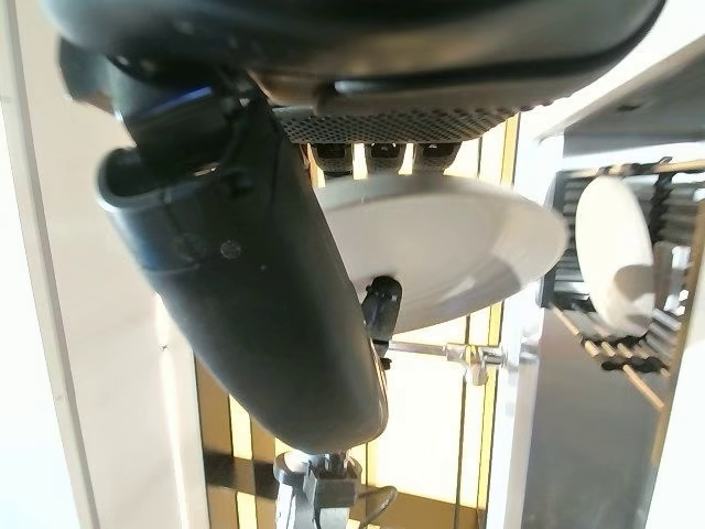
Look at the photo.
Of the spot at <477, 295> and the spot at <595, 219>, the one farther from the camera is the spot at <595, 219>.
The camera is separated from the spot at <539, 55> by 49 mm.
In this image, the spot at <371, 359> is behind the spot at <372, 75> by roughly 36 mm.
From the lens, the spot at <408, 266> is about 197 mm away.
The spot at <295, 174> lies at roughly 64 mm from the camera.
Measured in 3D, the distance from the spot at <539, 55> to the spot at <372, 75> is 25 mm.
